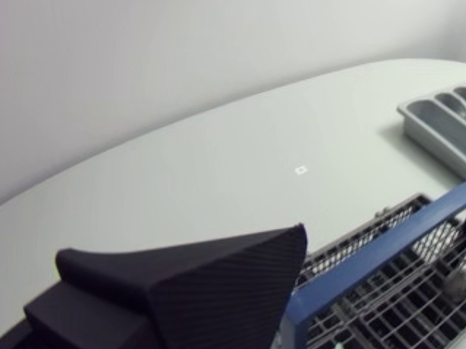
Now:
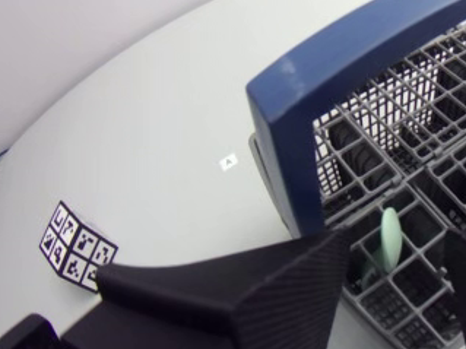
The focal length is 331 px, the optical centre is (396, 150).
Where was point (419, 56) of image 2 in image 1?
[360, 229]
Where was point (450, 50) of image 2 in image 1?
[380, 222]
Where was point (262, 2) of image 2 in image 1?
[229, 131]
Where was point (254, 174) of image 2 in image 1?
hidden
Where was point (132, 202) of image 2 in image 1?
hidden
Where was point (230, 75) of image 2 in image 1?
[207, 203]
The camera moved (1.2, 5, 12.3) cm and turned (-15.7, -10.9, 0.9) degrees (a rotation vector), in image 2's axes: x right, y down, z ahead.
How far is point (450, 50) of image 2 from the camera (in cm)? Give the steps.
In image 1: (380, 222)
Lens distortion: too large to triangulate
Depth ≈ 21.7 cm
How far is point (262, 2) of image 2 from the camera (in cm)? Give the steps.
In image 1: (229, 131)
Lens distortion: too large to triangulate
Depth ≈ 47.3 cm
